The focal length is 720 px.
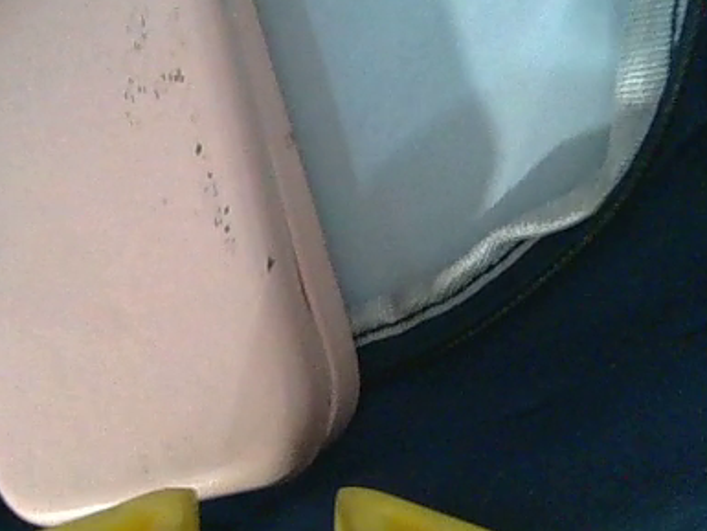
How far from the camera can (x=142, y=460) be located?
11.9 cm

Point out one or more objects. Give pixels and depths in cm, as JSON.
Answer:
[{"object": "pale pink flat case", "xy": [114, 168], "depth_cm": 12.6}]

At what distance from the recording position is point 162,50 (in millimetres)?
126

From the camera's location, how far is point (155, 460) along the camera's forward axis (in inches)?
4.64

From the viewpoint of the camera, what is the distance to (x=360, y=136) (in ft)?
0.46

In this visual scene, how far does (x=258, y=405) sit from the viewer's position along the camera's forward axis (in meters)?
0.11

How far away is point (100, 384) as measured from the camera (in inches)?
4.82

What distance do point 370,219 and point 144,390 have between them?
0.05 meters

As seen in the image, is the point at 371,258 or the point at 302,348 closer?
the point at 302,348

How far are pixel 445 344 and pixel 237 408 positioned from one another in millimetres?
39

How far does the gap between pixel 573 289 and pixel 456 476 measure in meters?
0.04

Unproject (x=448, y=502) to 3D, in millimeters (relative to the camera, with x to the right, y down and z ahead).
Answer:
(15, 38, 119)

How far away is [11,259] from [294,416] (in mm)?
63

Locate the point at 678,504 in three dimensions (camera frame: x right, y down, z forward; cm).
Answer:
(4.8, 3.5, 11.2)

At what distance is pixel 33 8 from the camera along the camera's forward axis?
0.443 feet

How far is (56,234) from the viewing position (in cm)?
12.8
